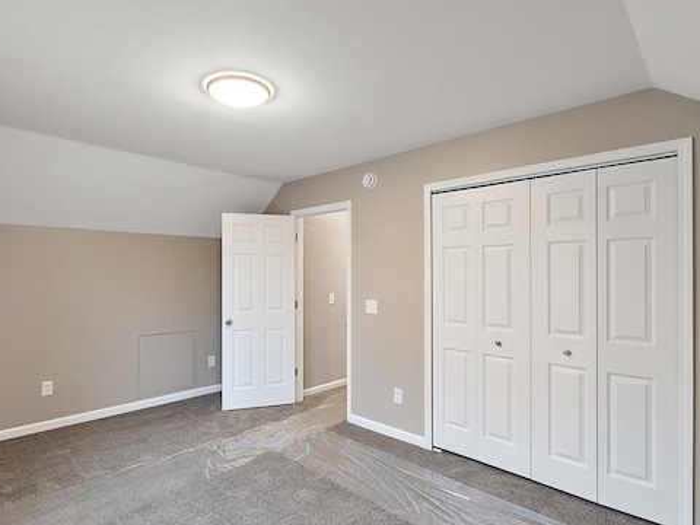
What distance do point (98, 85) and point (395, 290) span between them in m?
2.47

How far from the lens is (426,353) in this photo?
3.15 metres

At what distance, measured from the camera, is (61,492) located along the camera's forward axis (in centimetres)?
237

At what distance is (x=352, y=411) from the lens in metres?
3.63

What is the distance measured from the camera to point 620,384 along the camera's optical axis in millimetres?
2344

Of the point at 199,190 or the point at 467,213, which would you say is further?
the point at 199,190

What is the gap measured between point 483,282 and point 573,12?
1716 mm

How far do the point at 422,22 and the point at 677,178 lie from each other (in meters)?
1.63

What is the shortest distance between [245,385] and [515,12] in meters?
3.73

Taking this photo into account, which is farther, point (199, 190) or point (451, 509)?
point (199, 190)

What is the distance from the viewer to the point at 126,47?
1.72 m

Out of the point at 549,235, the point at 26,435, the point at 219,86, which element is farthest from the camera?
the point at 26,435

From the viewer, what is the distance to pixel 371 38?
1735 millimetres

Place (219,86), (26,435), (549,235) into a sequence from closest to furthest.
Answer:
1. (219,86)
2. (549,235)
3. (26,435)

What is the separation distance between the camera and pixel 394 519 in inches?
86.6

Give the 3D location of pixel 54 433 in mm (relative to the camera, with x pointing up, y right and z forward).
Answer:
(-1522, -2624, 3276)

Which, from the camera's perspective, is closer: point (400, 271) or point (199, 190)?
point (400, 271)

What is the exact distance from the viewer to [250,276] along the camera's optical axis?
4080 millimetres

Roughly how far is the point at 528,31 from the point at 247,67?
1.27m

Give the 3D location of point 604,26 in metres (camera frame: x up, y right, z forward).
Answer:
(0.94, 1.01, 1.67)

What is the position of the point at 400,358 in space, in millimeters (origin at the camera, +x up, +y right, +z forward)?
(-812, 415, 3321)

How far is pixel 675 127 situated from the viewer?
86.7 inches

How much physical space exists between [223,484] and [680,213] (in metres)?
3.11
